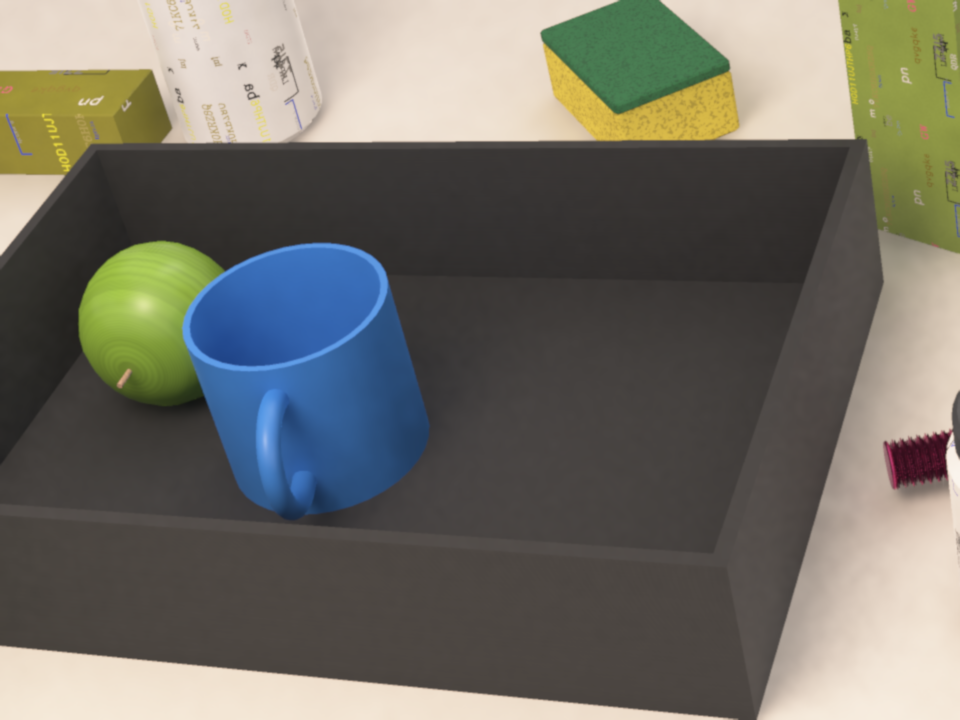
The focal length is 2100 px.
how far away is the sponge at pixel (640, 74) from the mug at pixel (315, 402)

28.7 cm

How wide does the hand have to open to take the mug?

8.5 cm

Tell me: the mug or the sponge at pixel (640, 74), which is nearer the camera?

the mug

